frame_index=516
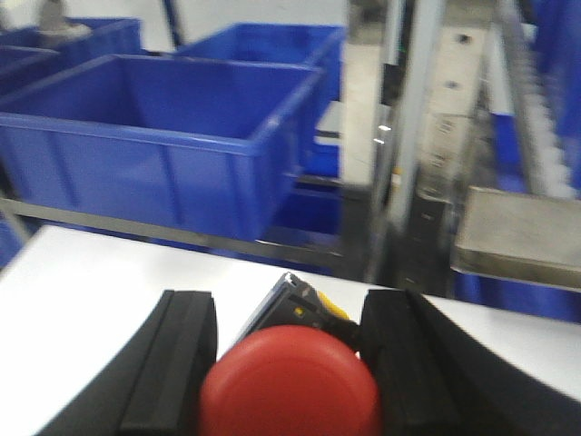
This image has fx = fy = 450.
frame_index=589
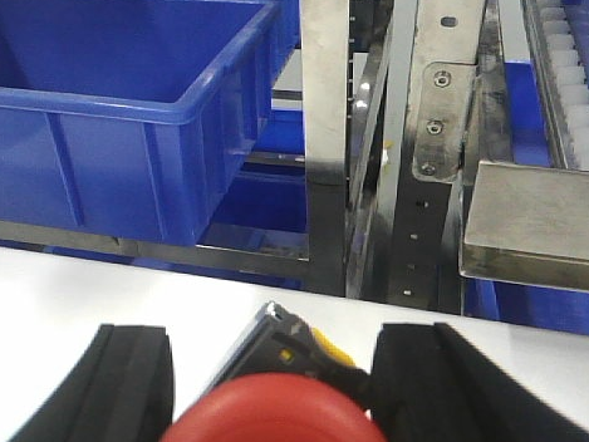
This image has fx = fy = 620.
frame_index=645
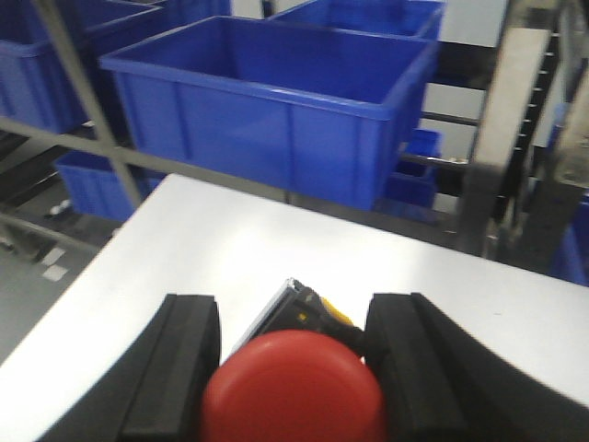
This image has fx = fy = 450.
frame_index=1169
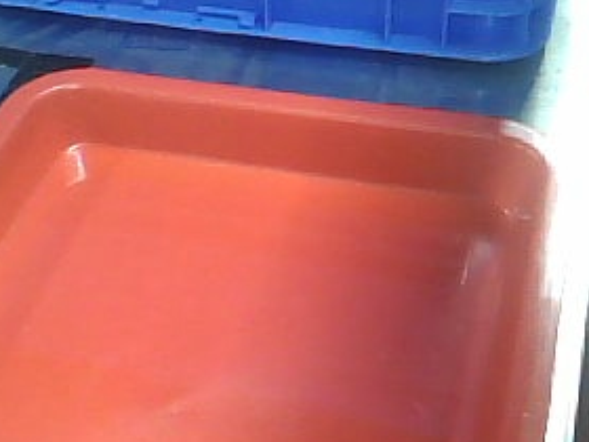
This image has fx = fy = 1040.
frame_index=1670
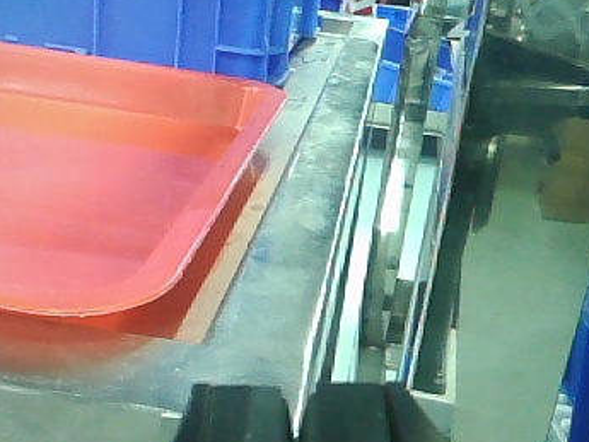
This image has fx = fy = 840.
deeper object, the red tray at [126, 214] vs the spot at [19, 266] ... The red tray at [126, 214].
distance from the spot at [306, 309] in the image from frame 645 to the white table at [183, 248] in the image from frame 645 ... 495 mm.
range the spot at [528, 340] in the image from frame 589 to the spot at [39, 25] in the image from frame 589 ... 792 mm.
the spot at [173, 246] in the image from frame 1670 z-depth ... 302 mm.
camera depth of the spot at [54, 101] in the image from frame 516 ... 820 mm.
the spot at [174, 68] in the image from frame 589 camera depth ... 893 mm.
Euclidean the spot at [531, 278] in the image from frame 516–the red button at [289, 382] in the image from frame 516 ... 429 mm.
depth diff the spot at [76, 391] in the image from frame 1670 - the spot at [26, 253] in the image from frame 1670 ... -106 mm.
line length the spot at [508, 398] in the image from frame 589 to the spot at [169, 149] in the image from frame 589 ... 528 mm.
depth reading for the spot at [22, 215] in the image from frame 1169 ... 467 mm.
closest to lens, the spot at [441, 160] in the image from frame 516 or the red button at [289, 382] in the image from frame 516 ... The red button at [289, 382] in the image from frame 516.
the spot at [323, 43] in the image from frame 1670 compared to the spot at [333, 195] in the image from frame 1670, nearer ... The spot at [333, 195] in the image from frame 1670.
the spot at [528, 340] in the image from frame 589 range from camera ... 526 mm.
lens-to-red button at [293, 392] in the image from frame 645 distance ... 87 mm.
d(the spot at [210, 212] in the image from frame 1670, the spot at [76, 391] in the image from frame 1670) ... 111 mm.
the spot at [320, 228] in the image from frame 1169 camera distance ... 458 mm.
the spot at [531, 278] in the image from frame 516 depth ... 444 mm.
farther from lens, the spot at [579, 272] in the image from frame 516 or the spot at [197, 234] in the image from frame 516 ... The spot at [197, 234] in the image from frame 516.
